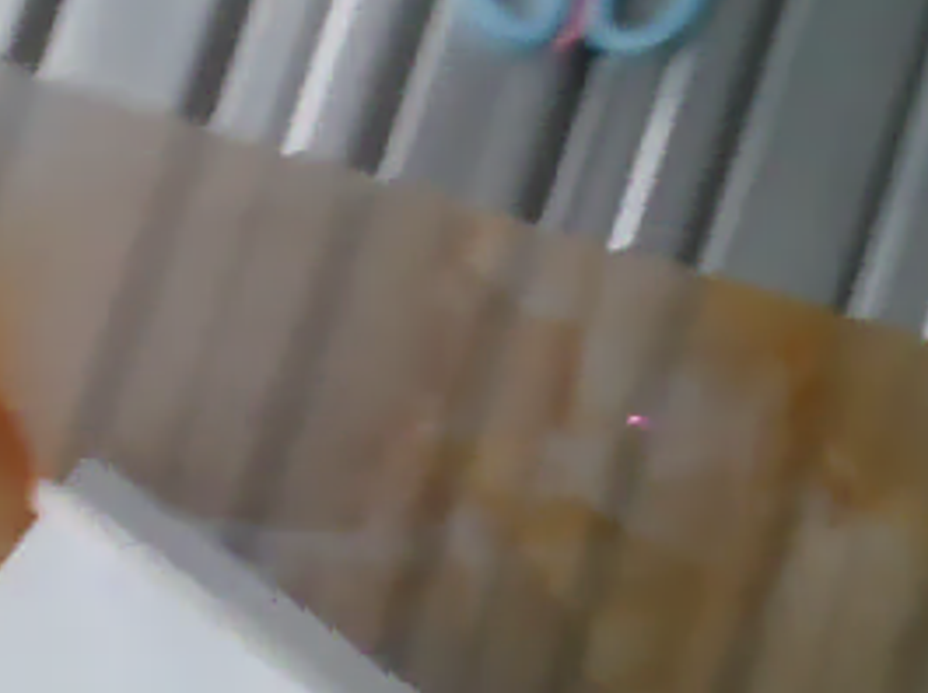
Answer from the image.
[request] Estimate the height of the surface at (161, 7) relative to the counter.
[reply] 0.0 inches.
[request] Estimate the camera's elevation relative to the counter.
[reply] 13.9 inches.
